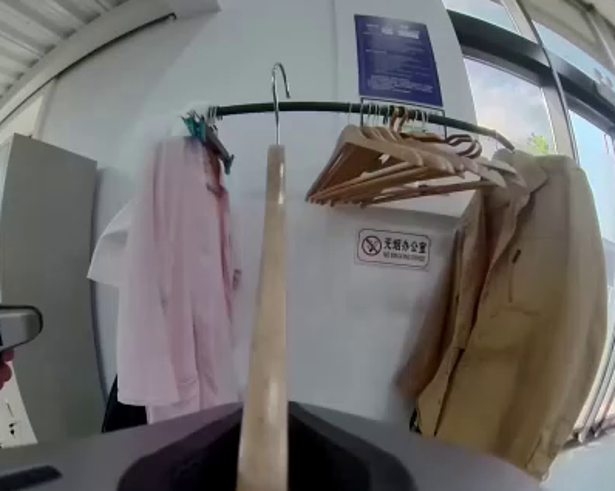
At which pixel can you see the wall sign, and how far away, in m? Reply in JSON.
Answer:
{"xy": [393, 247], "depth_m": 0.772}

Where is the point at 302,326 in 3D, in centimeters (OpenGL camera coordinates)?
(-1.4, -27.5, -76.4)

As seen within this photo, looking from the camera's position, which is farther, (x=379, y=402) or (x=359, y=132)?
(x=379, y=402)

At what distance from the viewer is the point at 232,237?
719 millimetres

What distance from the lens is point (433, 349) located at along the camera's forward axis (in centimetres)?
68.1

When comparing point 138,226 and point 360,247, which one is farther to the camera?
point 360,247

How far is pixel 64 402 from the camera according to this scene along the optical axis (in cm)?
51.9

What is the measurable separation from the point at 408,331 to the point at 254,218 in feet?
2.144

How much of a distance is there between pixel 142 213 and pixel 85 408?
1.174 m

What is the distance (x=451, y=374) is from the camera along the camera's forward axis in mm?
491

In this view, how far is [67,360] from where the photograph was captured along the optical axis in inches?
23.41

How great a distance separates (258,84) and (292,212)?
21.14 inches

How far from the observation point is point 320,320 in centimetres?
76.4

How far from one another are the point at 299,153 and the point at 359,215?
293 millimetres

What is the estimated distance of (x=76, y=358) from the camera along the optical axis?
65.0 cm

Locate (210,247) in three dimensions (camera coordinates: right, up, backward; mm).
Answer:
(-217, -1, -500)

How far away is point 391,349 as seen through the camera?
74.5cm

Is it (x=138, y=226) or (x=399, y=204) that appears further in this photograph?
(x=399, y=204)
